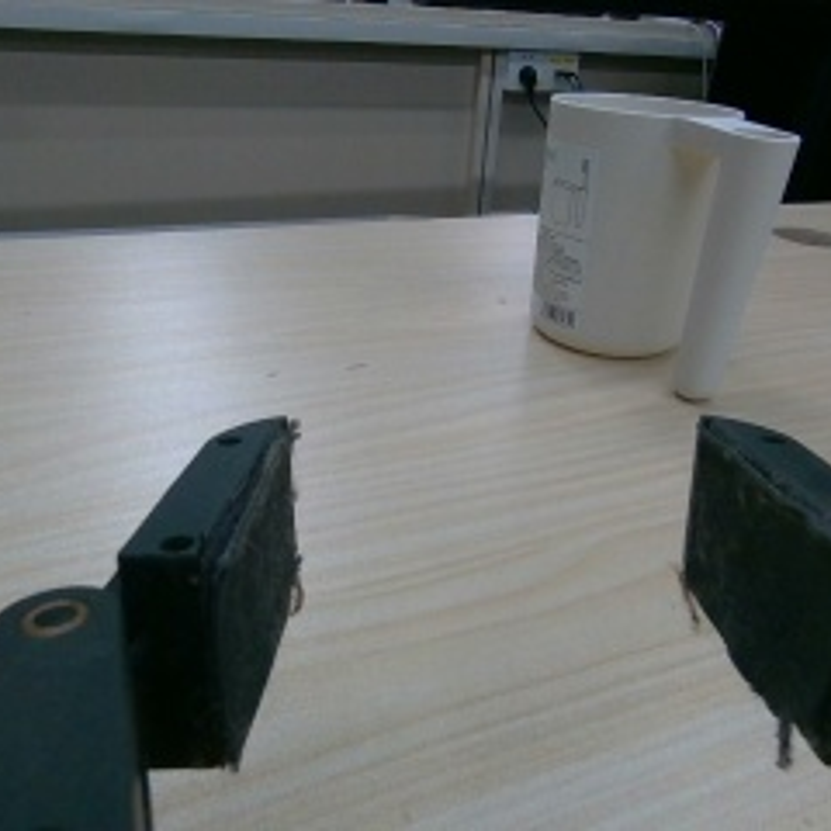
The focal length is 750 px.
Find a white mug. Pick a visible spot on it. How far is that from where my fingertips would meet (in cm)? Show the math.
Where the fingertips would meet: at (496, 465), depth ≈ 11.4 cm
White mug: at (663, 171), depth ≈ 27.2 cm
Ahead = object depth - fingertip depth = 27.2 - 11.4 = 15.8 cm
Right of the fingertips ≈ 7.4 cm
Down from the fingertips ≈ -9.6 cm
Distance = √(ahead² + right² + down²) = √(15.8² + 7.4² + (-9.6)²) = 19.9 cm
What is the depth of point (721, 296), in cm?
26.8
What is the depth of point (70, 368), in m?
0.287
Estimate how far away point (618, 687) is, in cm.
16.9
